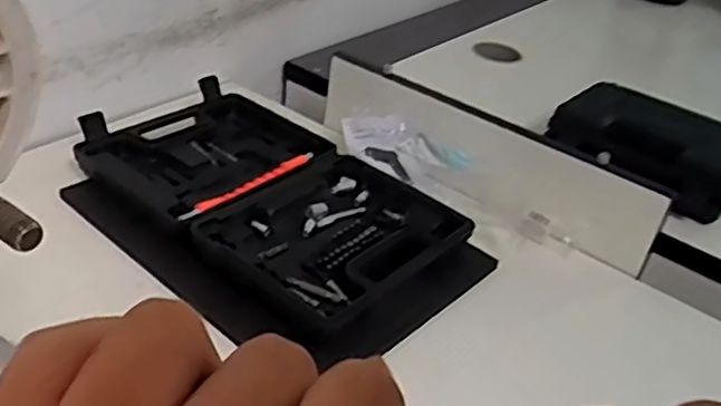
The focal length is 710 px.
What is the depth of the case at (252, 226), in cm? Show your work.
Edges: (92, 112), (399, 284)
Physical size ≈ 33.9 cm
Size in the image = √((399 - 92)² + (284 - 112)²) = 352 px
Distance = focal length × physical size / size in the image = 710 × 33.9 / 352 = 68.4 cm
